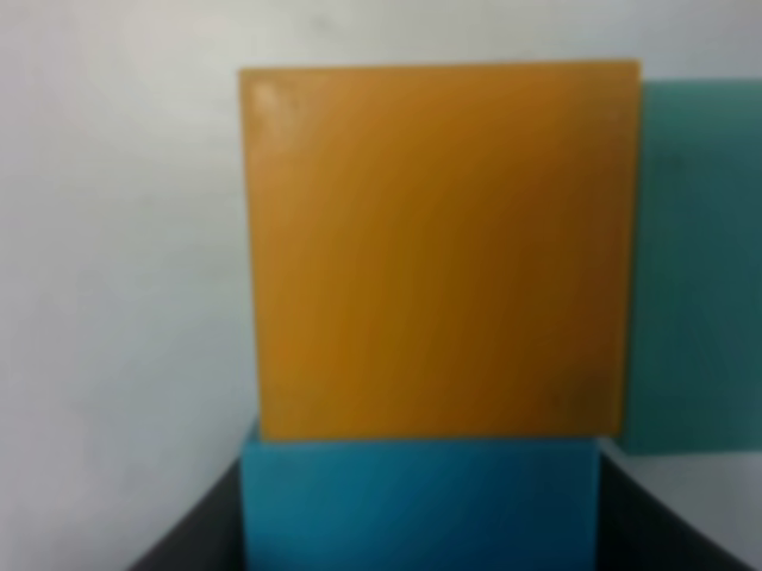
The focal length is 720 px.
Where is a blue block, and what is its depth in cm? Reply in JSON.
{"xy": [416, 494], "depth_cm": 9.3}
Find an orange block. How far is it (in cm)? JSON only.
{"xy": [441, 250], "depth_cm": 8.6}
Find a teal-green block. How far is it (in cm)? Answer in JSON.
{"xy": [697, 262], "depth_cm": 8.8}
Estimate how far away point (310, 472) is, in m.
0.092
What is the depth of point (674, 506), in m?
0.101
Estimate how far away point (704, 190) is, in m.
0.086
